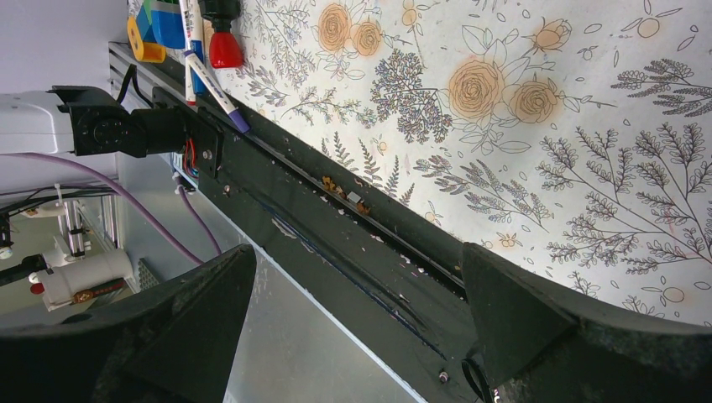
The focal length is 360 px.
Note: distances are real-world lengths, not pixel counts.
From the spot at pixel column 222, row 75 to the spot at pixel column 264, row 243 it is 8.6 inches.
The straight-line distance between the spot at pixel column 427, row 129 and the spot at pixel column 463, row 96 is 1.5 inches.
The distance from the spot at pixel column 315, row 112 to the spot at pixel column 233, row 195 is 7.6 inches.
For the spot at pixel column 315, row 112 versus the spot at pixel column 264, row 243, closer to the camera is the spot at pixel column 315, row 112.
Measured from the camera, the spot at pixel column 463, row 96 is 10.3 inches away.
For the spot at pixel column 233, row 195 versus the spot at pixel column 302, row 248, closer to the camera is the spot at pixel column 302, row 248.
